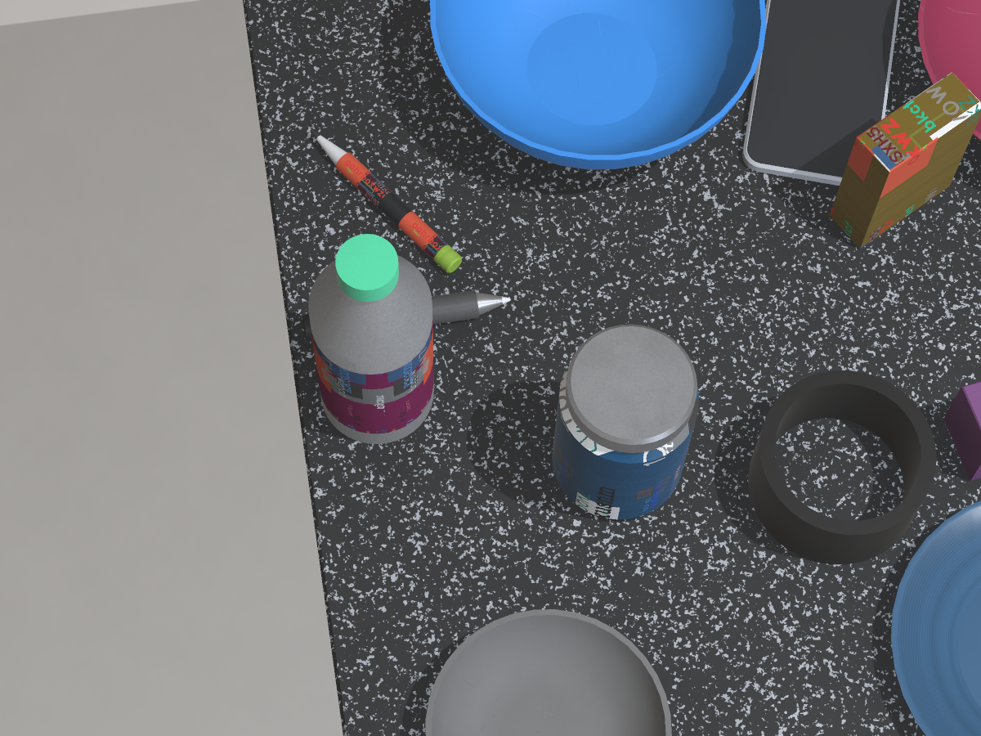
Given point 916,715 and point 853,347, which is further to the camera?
point 853,347

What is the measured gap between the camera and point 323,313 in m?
1.063

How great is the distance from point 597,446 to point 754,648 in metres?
0.148

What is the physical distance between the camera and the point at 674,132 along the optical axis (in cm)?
122.3

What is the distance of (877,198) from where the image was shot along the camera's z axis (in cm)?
116.4

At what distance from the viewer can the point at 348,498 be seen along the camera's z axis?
3.788ft

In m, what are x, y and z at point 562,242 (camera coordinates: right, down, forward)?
(0.040, -0.071, 1.217)

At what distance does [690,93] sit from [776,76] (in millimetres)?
53

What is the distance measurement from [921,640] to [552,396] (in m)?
0.235

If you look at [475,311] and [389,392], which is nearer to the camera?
[389,392]

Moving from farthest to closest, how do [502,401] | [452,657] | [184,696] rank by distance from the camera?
[184,696]
[502,401]
[452,657]

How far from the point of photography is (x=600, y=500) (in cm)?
112.4

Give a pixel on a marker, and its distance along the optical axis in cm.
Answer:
(391, 206), 121.1 cm

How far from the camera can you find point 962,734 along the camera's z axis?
43.13 inches

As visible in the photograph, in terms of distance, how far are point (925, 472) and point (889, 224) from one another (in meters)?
0.168

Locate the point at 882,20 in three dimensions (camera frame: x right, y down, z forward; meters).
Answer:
(0.230, -0.204, 1.269)

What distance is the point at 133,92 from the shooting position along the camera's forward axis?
196.6 cm

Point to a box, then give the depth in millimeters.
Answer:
(905, 159), 1138 millimeters

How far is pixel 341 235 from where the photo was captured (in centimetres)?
121.7
